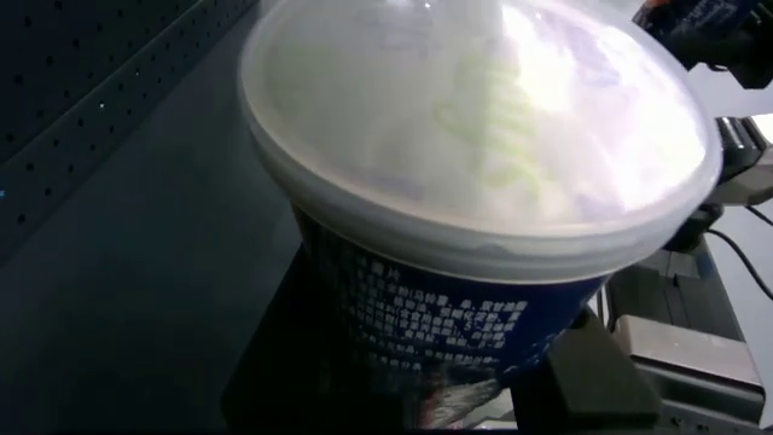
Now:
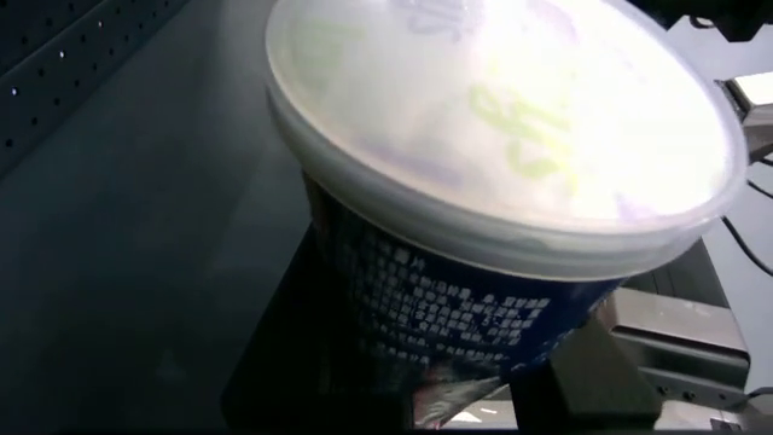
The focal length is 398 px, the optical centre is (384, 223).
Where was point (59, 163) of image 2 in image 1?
[95, 207]
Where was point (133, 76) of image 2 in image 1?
[162, 120]
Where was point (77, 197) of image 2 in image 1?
[113, 240]
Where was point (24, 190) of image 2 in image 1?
[64, 233]
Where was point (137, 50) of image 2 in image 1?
[165, 93]
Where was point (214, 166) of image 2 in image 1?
[240, 207]
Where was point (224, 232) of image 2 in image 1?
[251, 273]
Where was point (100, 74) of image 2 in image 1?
[132, 118]
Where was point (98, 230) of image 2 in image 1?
[132, 272]
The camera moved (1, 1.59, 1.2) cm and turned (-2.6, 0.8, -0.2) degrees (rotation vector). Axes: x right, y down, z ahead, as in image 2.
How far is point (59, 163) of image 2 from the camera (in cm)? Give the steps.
Match in image 1: (95, 207)
Lens distortion: small
Corrected for the turn = (95, 207) rotated by (2.6, -0.8, 0.2) degrees = (86, 188)
Disparity in x = 86 - 59 = 27 px
Pixels from centre = 86 - 384 = -298 px
Depth = (focal length * move right - pixels from centre * move ahead) / disparity = (398 * 1 - (-298) * 1.2) / 27 = (398 - (-357.6)) / 27 = 755.6 / 27 = 28.0 cm
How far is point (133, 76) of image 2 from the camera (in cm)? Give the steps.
Match in image 1: (162, 120)
Lens distortion: small
Corrected for the turn = (162, 120) rotated by (2.6, -0.8, 0.2) degrees = (152, 99)
Disparity in y = 99 - 76 = 23 px
Pixels from centre = 99 - 223 = -124 px
Depth = (focal length * move down - pixels from centre * move ahead) / disparity = (398 * 1.59 - (-124) * 1.2) / 23 = (632.82 - (-148.8)) / 23 = 781.62 / 23 = 34.0 cm
